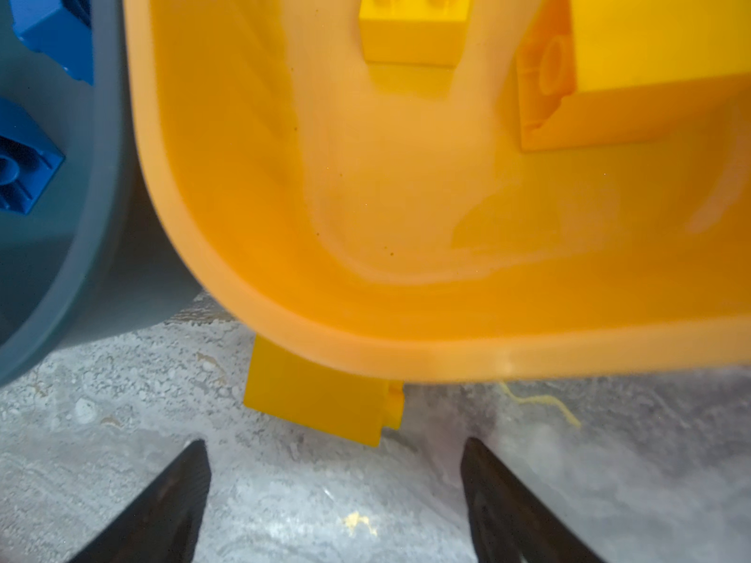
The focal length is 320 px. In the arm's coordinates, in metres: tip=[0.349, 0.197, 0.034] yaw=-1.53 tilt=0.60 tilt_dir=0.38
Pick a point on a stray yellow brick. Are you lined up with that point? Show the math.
Stray yellow brick: at (313, 397)
Where the gripper would land if lowered straight down: (342, 431)
Error right in the image: about -0.002 m
Error up in the image: about 0.019 m
Image right, in the arm's axes = (cos(yaw), sin(yaw)) = (cos(-1.53), sin(-1.53)) = (0.041, -0.999)
Image up, in the arm's axes = (-sin(yaw), cos(yaw)) = (0.999, 0.041)
Move = error right * image right + error up * image up = -0.002 * (0.041, -0.999) + 0.019 * (0.999, 0.041) = (0.019, 0.003) m
New position = tip + move = (0.349, 0.197) + (0.019, 0.003) = (0.368, 0.200) m
Length of the move = sqrt(0.019^2 + 0.003^2) = 0.019 m
Lined up (within 0.02 m)? 0.019 < 0.02, so yes
